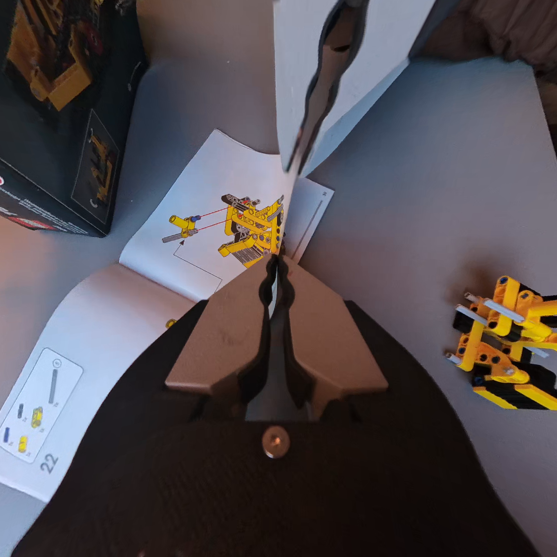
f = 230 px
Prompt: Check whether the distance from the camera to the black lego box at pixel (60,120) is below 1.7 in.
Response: no

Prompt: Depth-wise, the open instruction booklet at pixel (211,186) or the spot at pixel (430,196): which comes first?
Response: the open instruction booklet at pixel (211,186)

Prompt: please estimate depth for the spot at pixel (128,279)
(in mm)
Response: roughly 147 mm

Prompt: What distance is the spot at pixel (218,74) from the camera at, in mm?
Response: roughly 189 mm

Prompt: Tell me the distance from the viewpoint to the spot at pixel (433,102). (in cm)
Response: roughly 21.6 cm

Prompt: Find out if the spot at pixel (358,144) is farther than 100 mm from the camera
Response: yes

